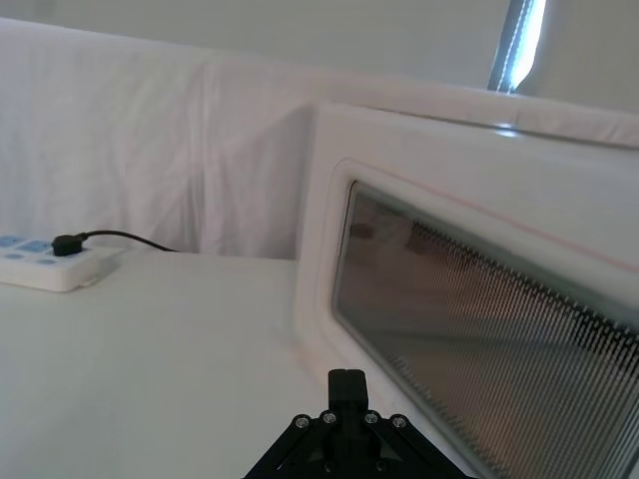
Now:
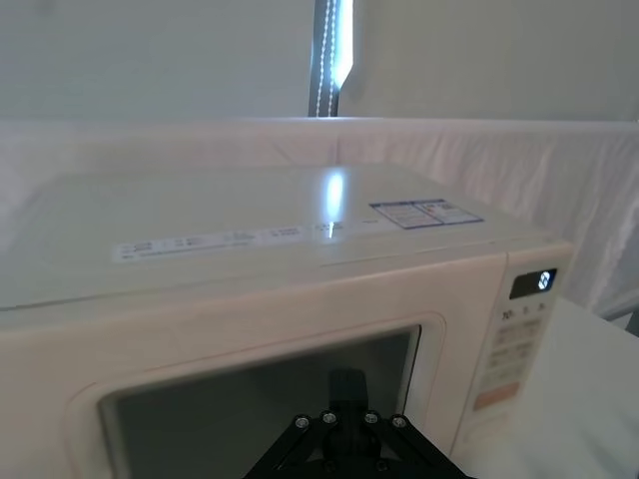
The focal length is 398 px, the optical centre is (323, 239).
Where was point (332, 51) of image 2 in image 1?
[517, 51]
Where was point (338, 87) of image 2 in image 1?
[515, 86]
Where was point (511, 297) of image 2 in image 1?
out of view
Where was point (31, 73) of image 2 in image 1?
[290, 46]
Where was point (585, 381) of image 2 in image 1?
out of view
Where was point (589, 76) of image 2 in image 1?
out of view
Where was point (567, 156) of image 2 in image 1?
out of view
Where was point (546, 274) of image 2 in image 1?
out of view
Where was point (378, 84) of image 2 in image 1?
[554, 86]
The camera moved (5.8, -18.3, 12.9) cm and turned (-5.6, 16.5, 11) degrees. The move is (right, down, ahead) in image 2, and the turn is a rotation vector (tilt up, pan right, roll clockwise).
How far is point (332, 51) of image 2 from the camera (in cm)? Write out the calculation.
Match in image 1: (517, 51)
Lens distortion: small
Without the rotation = (517, 51) rotated by (5.6, -16.5, -11) degrees = (356, -4)
Parallax in y = -4 − 51 = -55 px
Pixels from centre = -4 − 239 = -243 px
Depth = (focal length × move down − pixels from centre × move ahead) ÷ parallax = (398 × (-18.3) − (-243) × 12.9) ÷ (-55) = (-7283.4 − (-3134.7)) ÷ (-55) = -4148.7 ÷ (-55) = 75.4 cm
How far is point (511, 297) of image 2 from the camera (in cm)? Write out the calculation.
Match in image 1: out of view, so can't triangulate
Depth by eye ≈ 33.4 cm
